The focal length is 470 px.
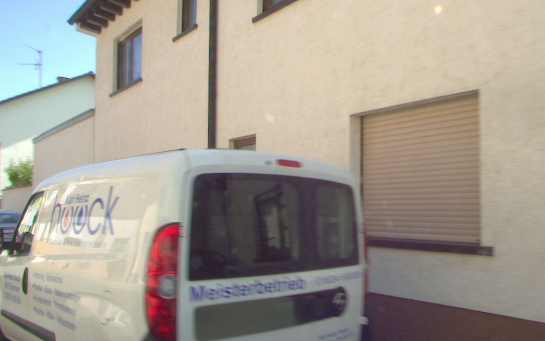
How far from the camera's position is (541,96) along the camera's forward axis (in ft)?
11.6

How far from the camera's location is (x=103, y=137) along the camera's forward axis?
12.2 meters

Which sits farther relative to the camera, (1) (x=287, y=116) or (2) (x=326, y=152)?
(1) (x=287, y=116)

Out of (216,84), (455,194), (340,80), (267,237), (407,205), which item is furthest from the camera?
(216,84)

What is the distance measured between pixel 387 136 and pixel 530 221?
5.93 ft

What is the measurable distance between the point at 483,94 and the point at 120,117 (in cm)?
905

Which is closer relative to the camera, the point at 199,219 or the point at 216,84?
the point at 199,219

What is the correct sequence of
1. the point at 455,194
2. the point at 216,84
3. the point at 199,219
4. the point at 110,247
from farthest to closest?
1. the point at 216,84
2. the point at 455,194
3. the point at 110,247
4. the point at 199,219

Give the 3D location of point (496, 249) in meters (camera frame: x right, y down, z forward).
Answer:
(1.85, 0.62, 3.71)

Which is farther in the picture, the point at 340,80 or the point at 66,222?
the point at 340,80

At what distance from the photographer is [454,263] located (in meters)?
4.05

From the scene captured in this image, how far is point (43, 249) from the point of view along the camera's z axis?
149 inches

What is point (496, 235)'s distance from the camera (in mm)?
3774

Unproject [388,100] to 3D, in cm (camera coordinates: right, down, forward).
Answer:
(120, -70, 480)

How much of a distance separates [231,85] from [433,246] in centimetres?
418

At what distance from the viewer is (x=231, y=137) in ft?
23.9

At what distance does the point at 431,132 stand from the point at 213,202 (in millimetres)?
2772

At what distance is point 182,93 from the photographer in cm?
869

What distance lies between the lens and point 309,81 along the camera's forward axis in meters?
5.83

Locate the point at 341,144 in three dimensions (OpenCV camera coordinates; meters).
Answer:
(0.79, -0.28, 5.34)

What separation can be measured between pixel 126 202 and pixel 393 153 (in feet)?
9.92

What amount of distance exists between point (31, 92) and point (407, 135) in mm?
25751

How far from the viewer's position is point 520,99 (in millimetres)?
3682
